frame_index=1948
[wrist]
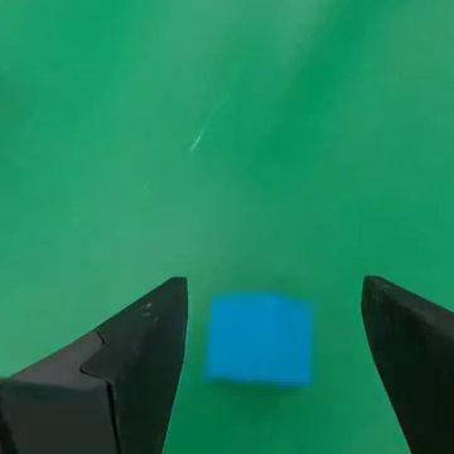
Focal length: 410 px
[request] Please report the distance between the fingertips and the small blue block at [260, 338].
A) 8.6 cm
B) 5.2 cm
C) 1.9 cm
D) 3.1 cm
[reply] D) 3.1 cm
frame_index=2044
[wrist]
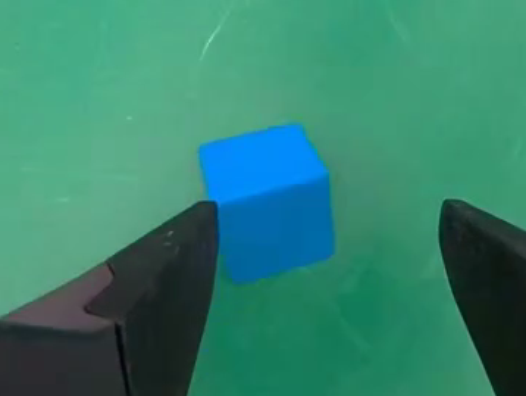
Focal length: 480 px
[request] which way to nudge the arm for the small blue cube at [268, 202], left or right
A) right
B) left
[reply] B) left
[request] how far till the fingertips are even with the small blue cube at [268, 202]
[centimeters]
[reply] 0.6 cm.
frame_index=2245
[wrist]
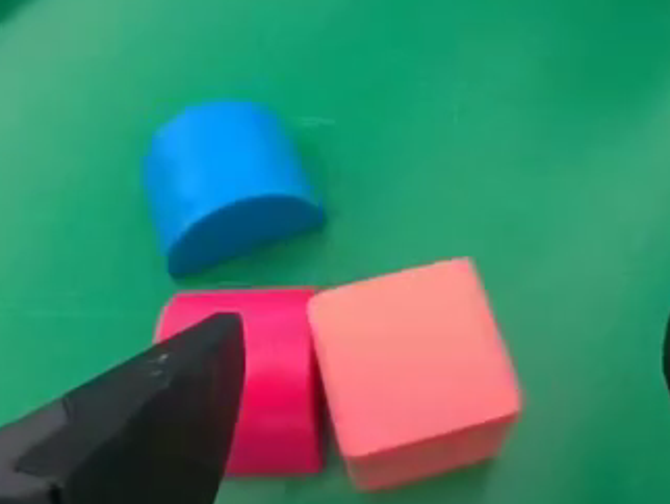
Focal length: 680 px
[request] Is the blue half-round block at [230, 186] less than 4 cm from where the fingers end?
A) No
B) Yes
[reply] A) No
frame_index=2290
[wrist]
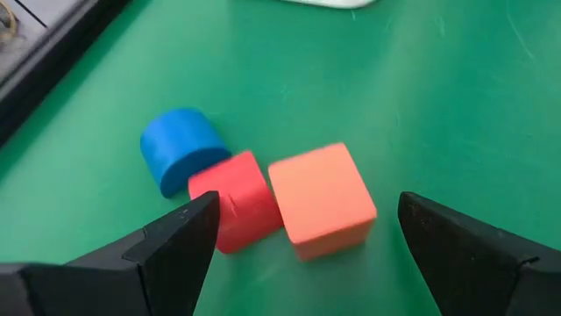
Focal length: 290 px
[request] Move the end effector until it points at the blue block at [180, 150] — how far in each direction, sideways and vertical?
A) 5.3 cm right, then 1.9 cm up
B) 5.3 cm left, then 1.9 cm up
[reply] B) 5.3 cm left, then 1.9 cm up
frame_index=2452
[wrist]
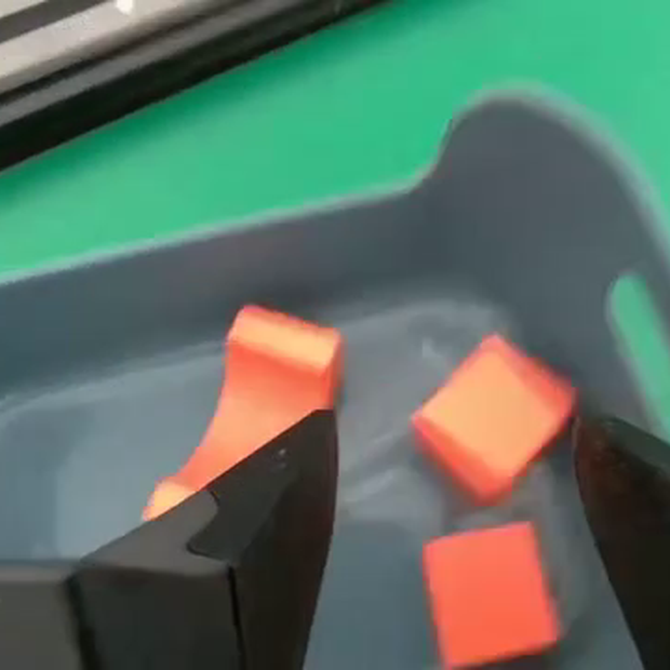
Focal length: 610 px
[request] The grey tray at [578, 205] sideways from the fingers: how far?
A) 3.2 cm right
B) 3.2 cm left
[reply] A) 3.2 cm right
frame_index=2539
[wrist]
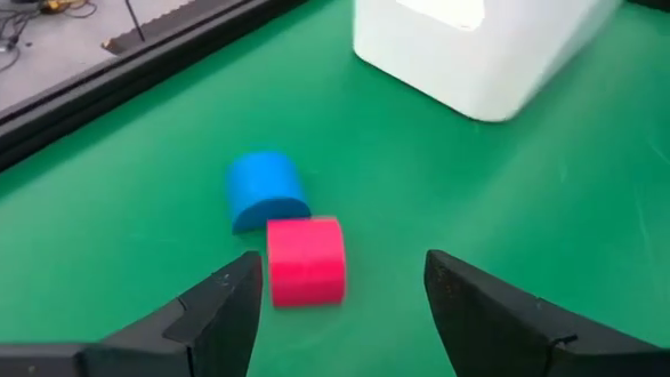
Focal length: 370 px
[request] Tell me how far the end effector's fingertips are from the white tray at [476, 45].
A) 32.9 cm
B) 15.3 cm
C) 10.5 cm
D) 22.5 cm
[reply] B) 15.3 cm
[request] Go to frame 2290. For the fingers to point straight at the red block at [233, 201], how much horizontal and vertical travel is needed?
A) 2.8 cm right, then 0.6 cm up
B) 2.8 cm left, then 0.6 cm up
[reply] B) 2.8 cm left, then 0.6 cm up
